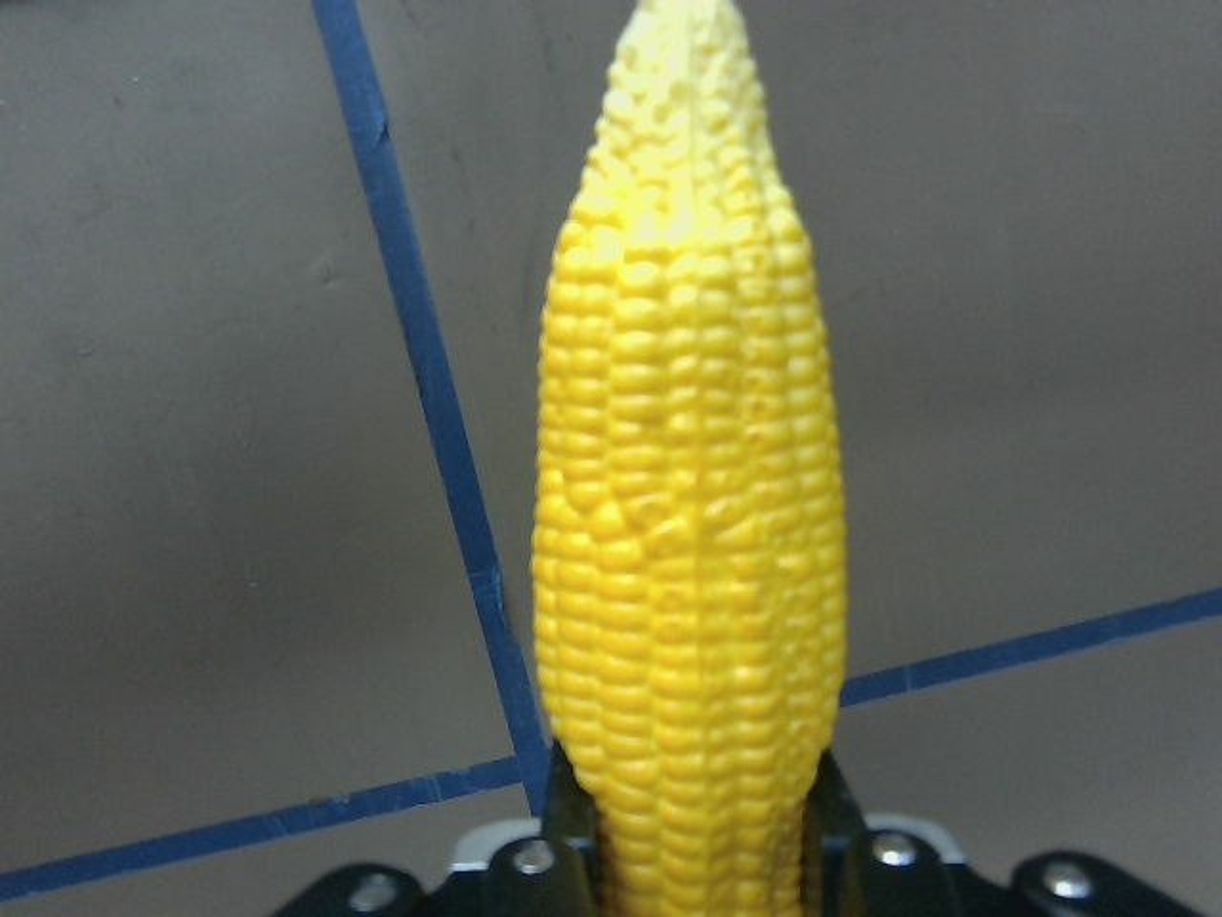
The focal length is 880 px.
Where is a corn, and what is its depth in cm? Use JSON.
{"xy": [690, 543], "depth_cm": 11.7}
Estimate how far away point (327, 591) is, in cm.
25.6
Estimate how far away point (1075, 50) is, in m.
0.238
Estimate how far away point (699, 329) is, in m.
0.108
